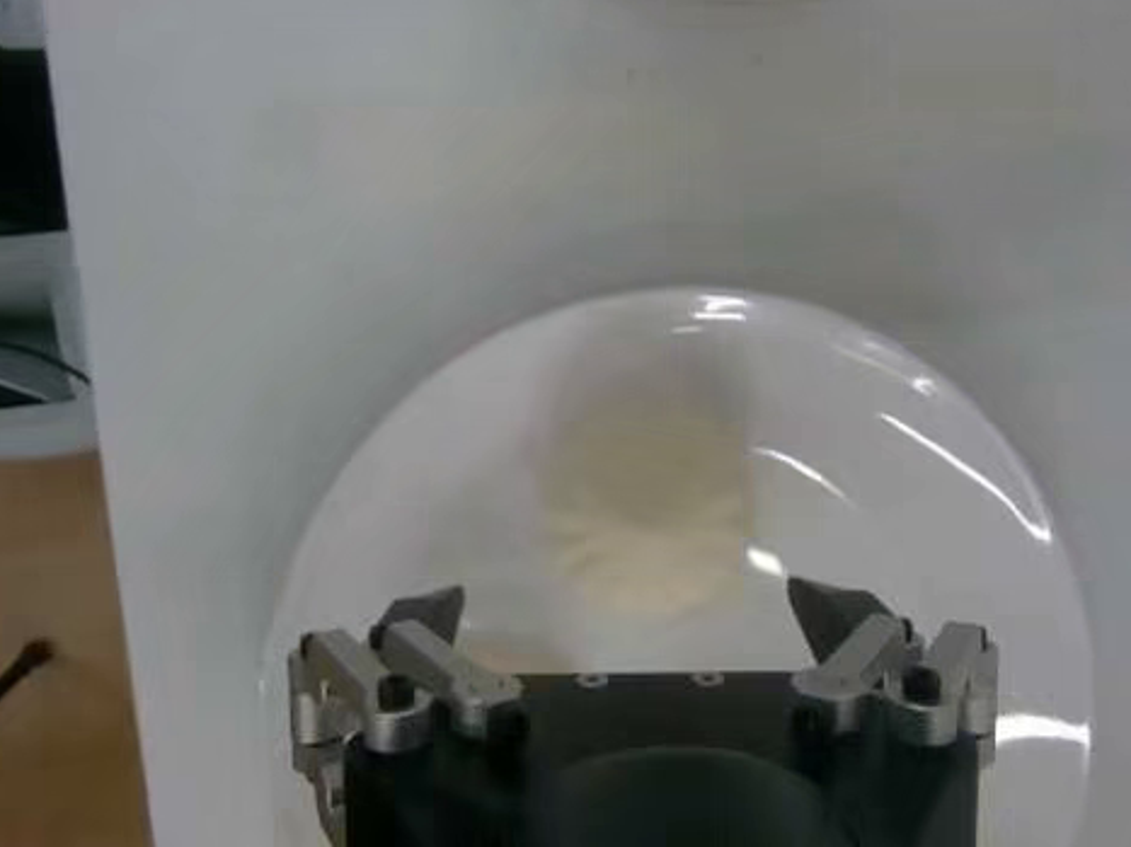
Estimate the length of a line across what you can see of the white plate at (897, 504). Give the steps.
Real size ≈ 29.4 cm
Opposite edges: (291, 567), (1071, 567)
Size in pixels = 1071 - 291 = 780 px
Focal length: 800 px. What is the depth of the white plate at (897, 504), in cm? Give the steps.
Depth = focal length * real size / size in pixels = 800 * 29.4 / 780 = 30.2 cm
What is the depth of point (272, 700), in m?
0.290
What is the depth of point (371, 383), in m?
0.308
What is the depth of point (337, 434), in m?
0.308
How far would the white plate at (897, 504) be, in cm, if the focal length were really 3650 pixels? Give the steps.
Depth = focal length * real size / size in pixels = 3650 * 29.4 / 780 = 137.6 cm
